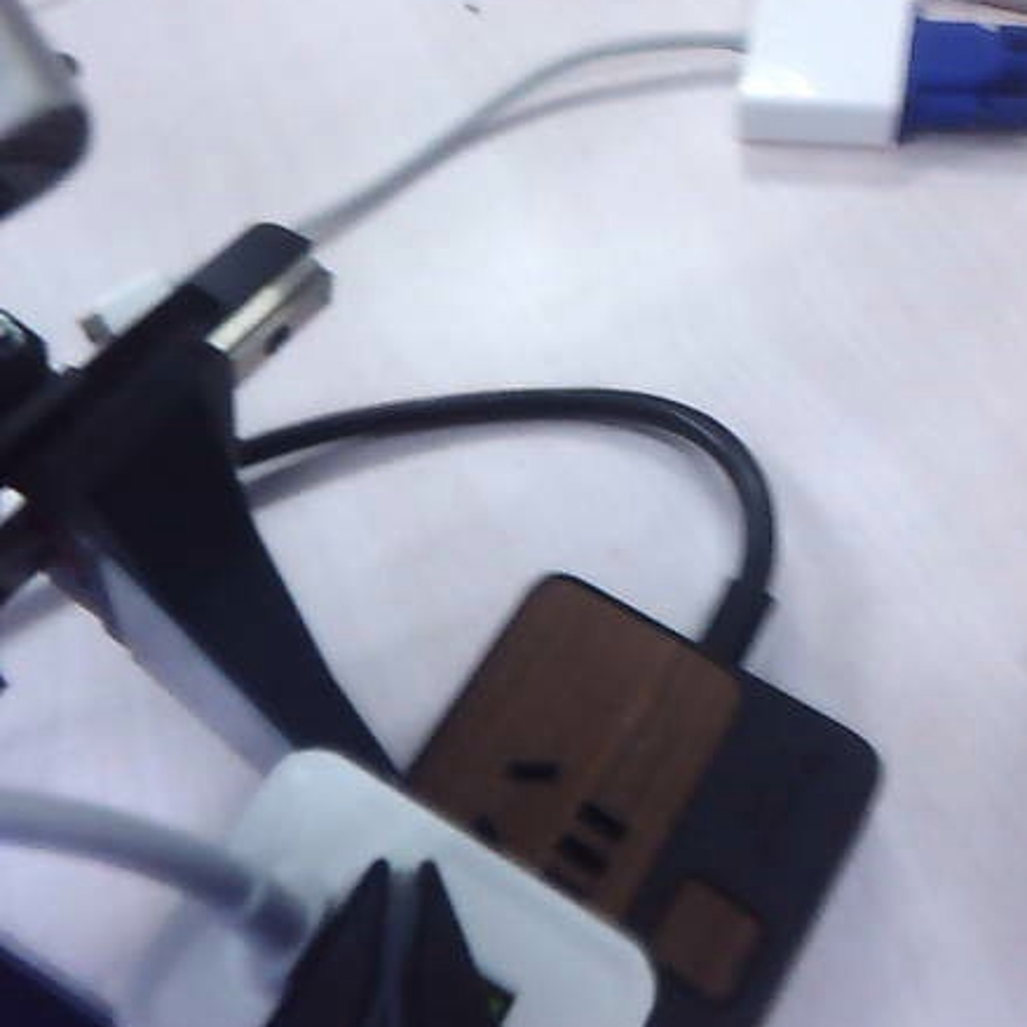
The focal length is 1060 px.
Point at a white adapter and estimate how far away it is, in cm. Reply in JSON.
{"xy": [824, 80], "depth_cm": 27.4}
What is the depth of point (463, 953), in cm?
8.3
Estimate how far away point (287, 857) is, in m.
0.115
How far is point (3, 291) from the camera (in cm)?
31.6
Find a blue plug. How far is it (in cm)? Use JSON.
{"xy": [974, 73], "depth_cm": 26.6}
